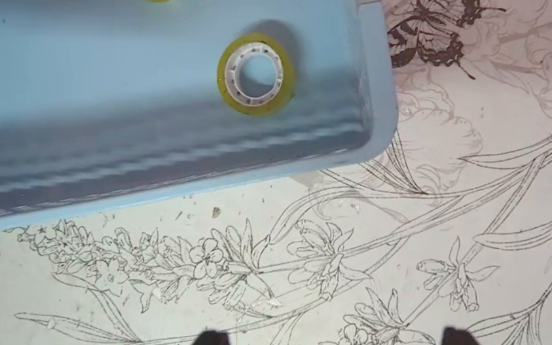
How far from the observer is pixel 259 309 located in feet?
0.932

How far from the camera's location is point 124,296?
0.989ft

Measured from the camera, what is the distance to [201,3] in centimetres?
28.9

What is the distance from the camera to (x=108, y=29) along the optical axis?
302 mm

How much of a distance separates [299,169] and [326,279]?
104 mm

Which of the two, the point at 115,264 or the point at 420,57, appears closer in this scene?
the point at 420,57

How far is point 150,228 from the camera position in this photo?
0.977 ft

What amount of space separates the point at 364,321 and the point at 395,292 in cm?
2.4

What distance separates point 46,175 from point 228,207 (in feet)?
0.396

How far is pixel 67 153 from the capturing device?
30.7cm

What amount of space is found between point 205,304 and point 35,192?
0.130 m

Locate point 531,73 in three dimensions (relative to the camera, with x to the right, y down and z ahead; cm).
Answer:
(15.8, -5.6, 24.8)

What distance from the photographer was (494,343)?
0.256 m

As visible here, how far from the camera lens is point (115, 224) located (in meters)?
0.302

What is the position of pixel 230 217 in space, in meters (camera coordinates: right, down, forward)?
(-0.026, 0.024, 0.288)

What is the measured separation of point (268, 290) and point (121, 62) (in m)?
0.167

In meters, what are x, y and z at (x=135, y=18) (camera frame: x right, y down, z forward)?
(-0.092, -0.097, 0.298)

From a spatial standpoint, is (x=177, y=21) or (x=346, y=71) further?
(x=177, y=21)

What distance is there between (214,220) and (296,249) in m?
0.054

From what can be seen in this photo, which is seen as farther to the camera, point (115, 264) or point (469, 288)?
point (115, 264)

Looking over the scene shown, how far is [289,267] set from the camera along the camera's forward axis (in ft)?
0.920
